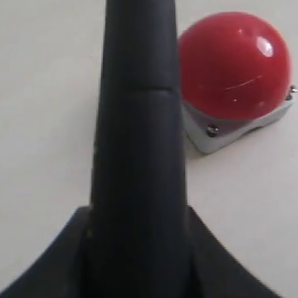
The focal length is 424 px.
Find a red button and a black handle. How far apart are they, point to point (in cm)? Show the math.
Red button: at (233, 63), depth ≈ 29.4 cm
Black handle: at (138, 106), depth ≈ 9.4 cm
Gap in the image plane ≈ 7.8 cm
Depth gap = 29.4 − 9.4 = 20.0 cm
Straight-line distance = √(gap in the image plane² + depth gap²) = √(7.8² + 20.0²) = 21.5 cm
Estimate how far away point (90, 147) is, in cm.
32.5
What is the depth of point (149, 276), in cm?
7.9
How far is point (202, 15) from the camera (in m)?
0.406
